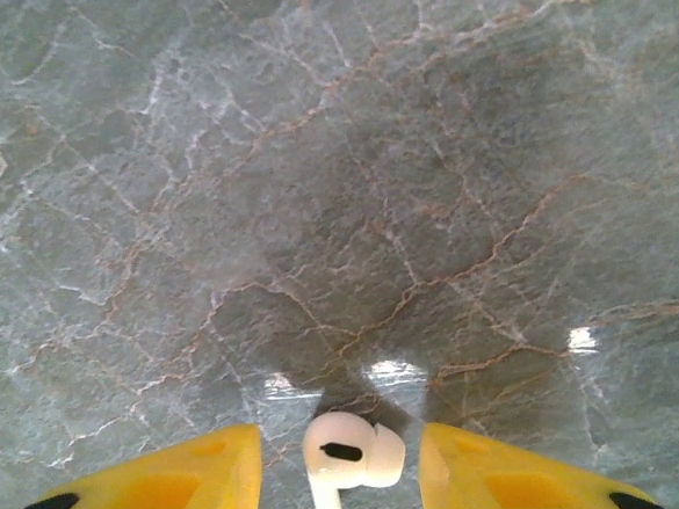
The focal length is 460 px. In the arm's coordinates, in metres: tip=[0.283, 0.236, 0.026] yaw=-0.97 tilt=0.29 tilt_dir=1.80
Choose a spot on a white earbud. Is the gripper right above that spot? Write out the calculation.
White earbud: pixel (352, 450)
Going straight down, the gripper lands at: (344, 435)
Error right in the picture ≈ 0.002 m
Error up in the picture ≈ -0.003 m
Picture right, in the arm's axes = (cos(yaw), sin(yaw)) = (cos(-0.97), sin(-0.97)) = (0.565, -0.825)
Picture up, in the arm's axes = (-sin(yaw), cos(yaw)) = (0.825, 0.565)
Move = error right × picture right + error up × picture up = 0.002 × (0.565, -0.825) + (-0.003) × (0.825, 0.565) = (-0.001, -0.003) m
New position = tip + move = (0.283, 0.236) + (-0.001, -0.003) = (0.282, 0.233) m
Distance to move = √((-0.001)² + (-0.003)²) = 0.003 m
Lined up (within 0.02 m)? 0.003 < 0.02, so yes
